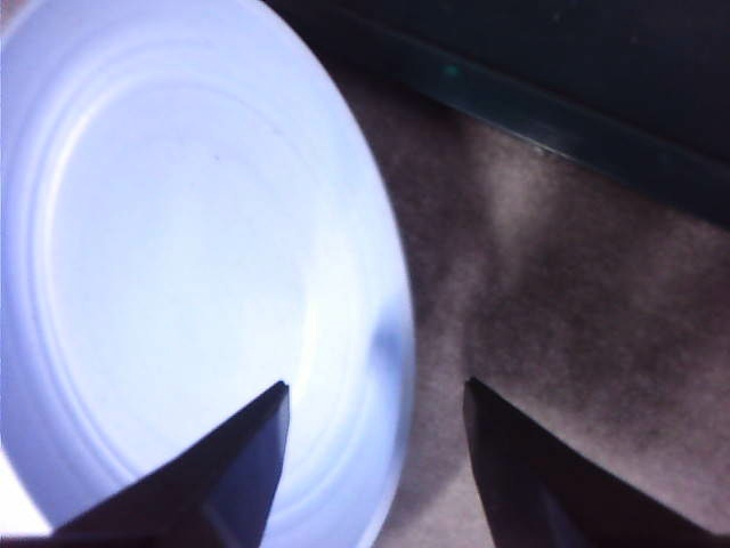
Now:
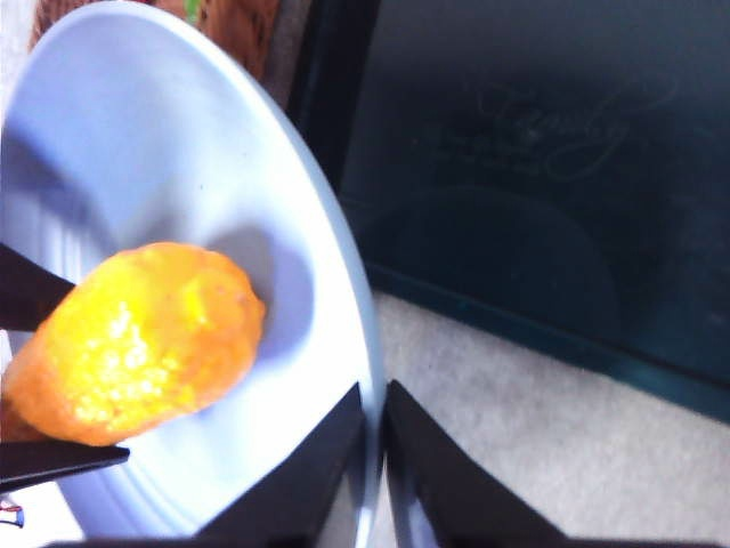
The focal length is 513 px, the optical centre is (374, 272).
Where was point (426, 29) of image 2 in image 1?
out of view
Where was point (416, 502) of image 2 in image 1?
on the gripper
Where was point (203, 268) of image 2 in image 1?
out of view
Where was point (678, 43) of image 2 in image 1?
out of view
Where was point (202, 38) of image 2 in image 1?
out of view
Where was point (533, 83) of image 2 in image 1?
out of view
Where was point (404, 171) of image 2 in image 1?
out of view
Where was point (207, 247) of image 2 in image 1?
out of view
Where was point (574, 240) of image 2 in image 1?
out of view
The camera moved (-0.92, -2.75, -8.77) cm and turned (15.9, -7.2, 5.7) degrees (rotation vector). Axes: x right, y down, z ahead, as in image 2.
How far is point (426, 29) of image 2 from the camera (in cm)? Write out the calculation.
Match in image 1: out of view, so can't triangulate
Depth by eye ~ 23.5 cm
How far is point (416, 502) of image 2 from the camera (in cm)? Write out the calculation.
Match in image 1: it moves with the camera, so can't triangulate
Depth by eye ~ 7.9 cm
